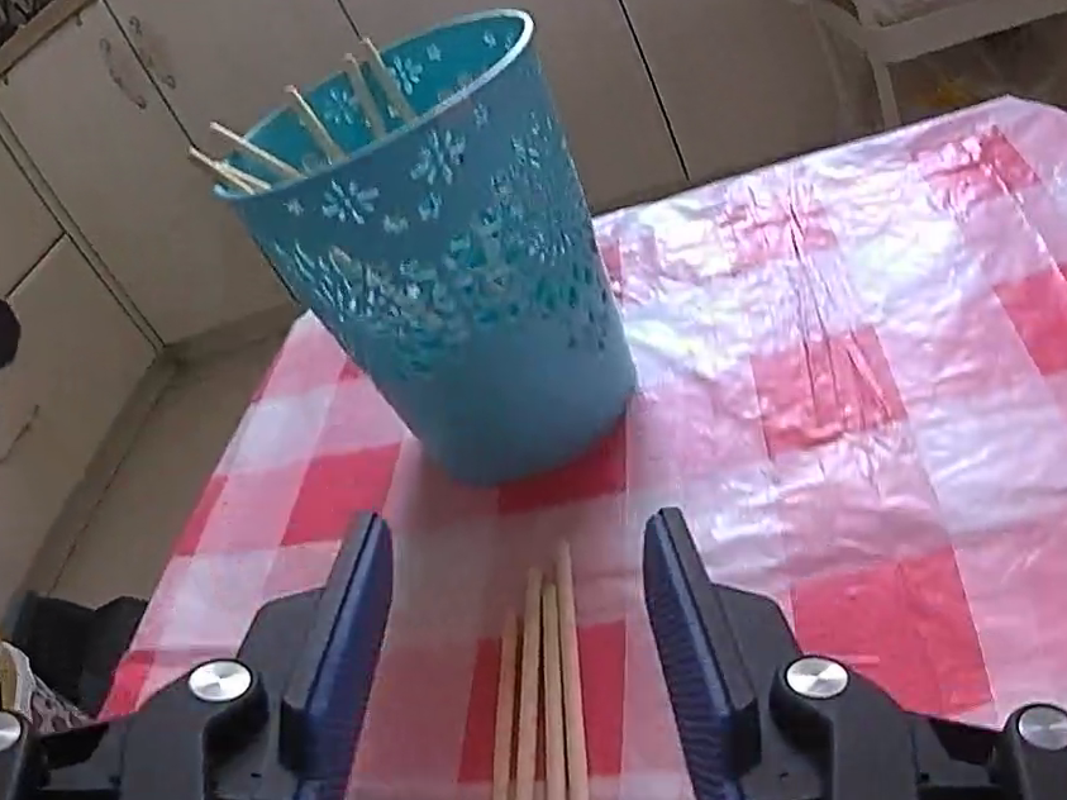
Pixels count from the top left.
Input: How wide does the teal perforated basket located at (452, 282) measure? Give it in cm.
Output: 11.0
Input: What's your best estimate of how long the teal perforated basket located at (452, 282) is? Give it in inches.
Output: 7.5
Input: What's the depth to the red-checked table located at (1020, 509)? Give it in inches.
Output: 8.1
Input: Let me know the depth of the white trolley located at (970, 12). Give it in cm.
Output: 66.4
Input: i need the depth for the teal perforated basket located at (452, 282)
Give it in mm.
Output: 250
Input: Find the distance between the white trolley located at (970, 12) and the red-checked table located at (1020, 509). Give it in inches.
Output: 26.9
